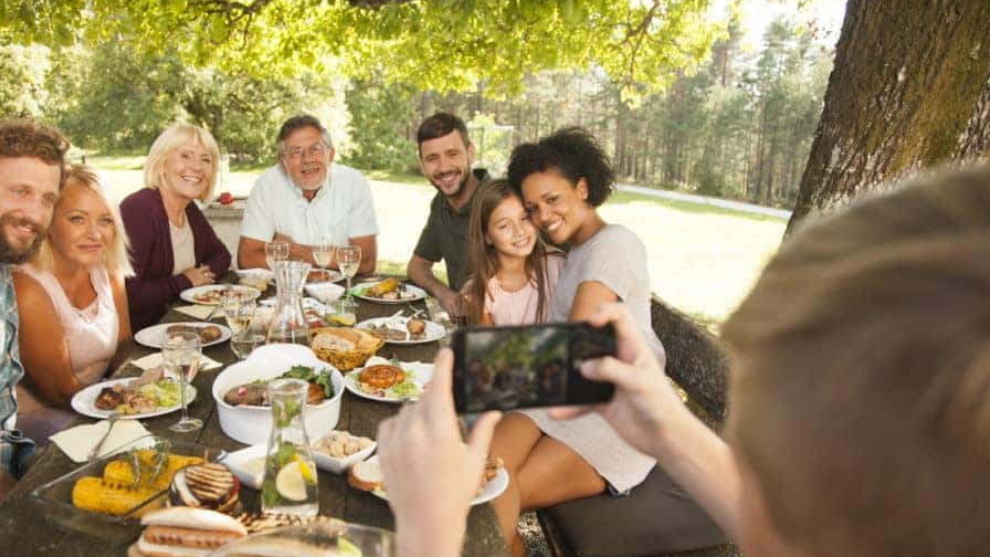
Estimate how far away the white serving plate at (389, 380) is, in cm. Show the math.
Edges: (345, 374), (426, 384)
Physical size ~ 31.6 cm
Apparent size = sqrt((426 - 345)**2 + (384 - 374)**2) = 82 px
Focal length ~ 700 px
Depth = focal length * physical size / apparent size = 700 * 31.6 / 82 = 269.8 cm
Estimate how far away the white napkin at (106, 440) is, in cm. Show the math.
Edges: (59, 449), (144, 425)
Physical size ~ 25.7 cm
Apparent size = sqrt((144 - 59)**2 + (449 - 425)**2) = 88 px
Depth = focal length * physical size / apparent size = 700 * 25.7 / 88 = 204.4 cm
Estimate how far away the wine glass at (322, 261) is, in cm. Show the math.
Edges: (327, 238), (320, 277)
Physical size ~ 26.4 cm
Apparent size = sqrt((327 - 320)**2 + (277 - 238)**2) = 40 px
Depth = focal length * physical size / apparent size = 700 * 26.4 / 40 = 462.0 cm
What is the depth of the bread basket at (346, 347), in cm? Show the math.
Edges: (310, 345), (382, 345)
Physical size ~ 29.5 cm
Apparent size = 382 - 310 = 72 px
Depth = focal length * physical size / apparent size = 700 * 29.5 / 72 = 286.8 cm
